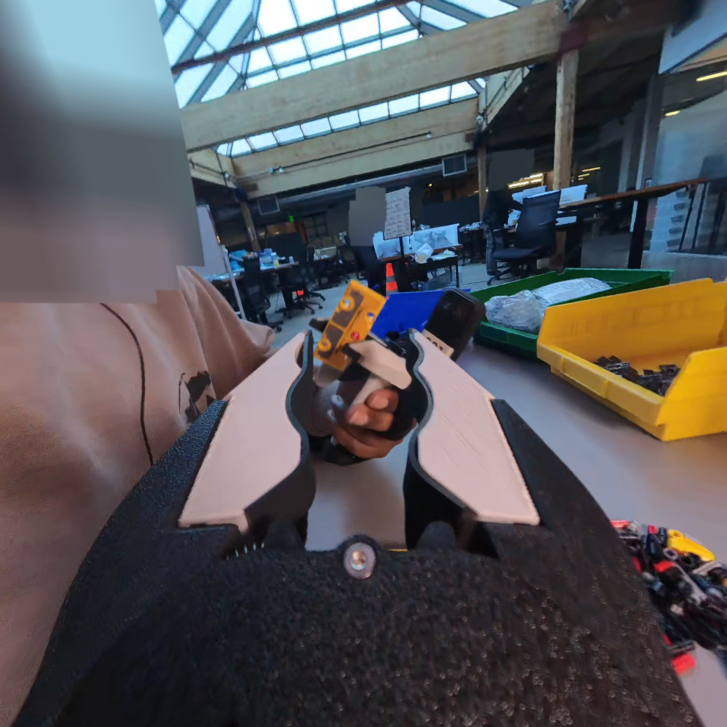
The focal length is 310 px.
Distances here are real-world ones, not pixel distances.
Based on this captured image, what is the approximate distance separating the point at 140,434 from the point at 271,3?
6.64 meters

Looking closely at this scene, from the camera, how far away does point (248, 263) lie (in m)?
3.64

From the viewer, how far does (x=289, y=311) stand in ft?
16.39

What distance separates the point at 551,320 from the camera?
0.46 metres

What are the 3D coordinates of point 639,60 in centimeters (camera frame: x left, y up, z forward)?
(-432.0, 473.4, 477.0)

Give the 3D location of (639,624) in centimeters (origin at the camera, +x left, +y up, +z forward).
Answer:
(-4.3, -4.1, 4.8)

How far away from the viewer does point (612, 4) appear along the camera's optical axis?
3.92 m

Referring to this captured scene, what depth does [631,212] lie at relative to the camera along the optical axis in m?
4.31

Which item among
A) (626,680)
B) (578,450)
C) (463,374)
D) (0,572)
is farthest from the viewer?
(578,450)

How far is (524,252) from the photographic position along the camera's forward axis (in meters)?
3.35

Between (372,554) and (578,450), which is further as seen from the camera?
(578,450)

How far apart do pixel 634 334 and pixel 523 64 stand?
19.711ft

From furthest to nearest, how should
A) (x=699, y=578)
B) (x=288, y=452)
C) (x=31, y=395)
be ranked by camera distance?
(x=699, y=578), (x=31, y=395), (x=288, y=452)

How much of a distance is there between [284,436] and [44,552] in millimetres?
176

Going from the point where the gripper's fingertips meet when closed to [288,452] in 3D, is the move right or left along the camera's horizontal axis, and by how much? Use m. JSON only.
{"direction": "left", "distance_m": 0.019}

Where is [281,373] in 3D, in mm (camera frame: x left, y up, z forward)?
(28, -3, 103)

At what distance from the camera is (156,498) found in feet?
0.21

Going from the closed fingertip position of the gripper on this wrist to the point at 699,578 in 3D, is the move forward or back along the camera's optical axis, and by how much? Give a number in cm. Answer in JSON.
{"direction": "forward", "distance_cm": 4.1}

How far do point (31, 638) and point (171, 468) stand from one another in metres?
0.17

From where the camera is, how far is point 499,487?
6.8 centimetres

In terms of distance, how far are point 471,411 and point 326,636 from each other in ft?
0.21

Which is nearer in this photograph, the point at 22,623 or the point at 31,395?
the point at 22,623

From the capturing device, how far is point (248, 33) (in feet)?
14.92

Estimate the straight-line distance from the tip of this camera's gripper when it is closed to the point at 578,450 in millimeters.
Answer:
302

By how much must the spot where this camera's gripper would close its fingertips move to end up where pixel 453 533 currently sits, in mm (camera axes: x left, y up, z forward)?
(-17, -47, -94)

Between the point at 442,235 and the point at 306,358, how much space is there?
119.50 inches

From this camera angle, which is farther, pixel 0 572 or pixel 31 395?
pixel 31 395
